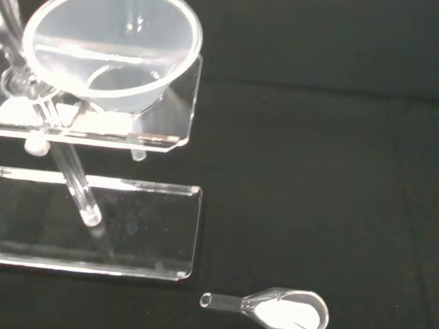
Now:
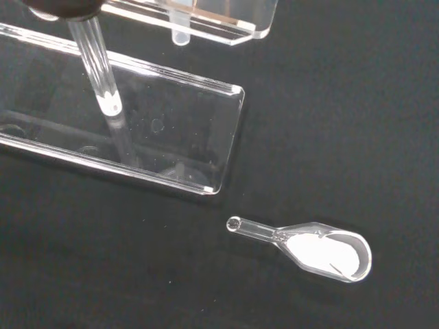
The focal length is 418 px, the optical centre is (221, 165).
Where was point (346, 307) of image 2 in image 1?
out of view
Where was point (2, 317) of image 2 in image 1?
out of view
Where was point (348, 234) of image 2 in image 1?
[303, 293]
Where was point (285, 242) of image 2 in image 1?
[252, 310]
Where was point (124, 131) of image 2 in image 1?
[104, 236]
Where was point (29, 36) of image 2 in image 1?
[20, 173]
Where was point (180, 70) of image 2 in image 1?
[147, 181]
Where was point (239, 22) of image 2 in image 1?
[169, 137]
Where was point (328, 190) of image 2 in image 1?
[283, 260]
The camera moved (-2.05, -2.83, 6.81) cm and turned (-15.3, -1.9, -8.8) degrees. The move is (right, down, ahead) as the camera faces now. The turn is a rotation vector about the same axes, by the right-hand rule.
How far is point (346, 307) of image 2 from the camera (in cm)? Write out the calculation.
Match in image 1: out of view, so can't triangulate
Depth by eye ≈ 30.5 cm
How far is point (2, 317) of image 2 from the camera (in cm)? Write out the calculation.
Match in image 1: out of view, so can't triangulate
Depth by eye ≈ 28.0 cm
